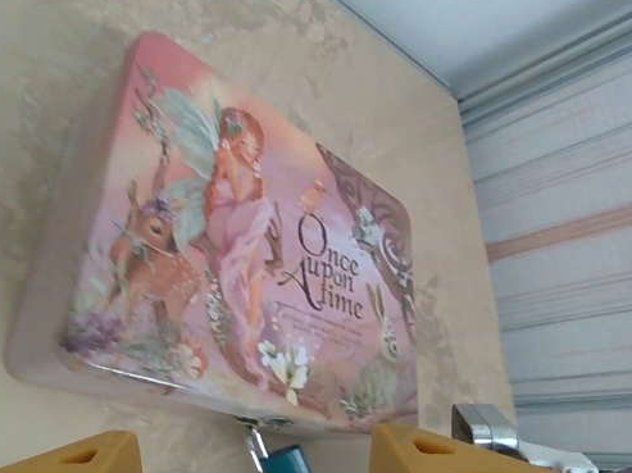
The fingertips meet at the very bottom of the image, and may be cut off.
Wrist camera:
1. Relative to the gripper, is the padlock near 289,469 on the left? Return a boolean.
False
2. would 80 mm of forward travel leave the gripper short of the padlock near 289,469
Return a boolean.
True
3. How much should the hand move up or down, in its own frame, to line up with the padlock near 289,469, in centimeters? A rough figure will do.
Down by 15 cm
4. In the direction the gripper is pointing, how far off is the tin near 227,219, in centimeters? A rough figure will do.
Approximately 18 cm
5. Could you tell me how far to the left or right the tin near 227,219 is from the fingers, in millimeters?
Left by 15 mm
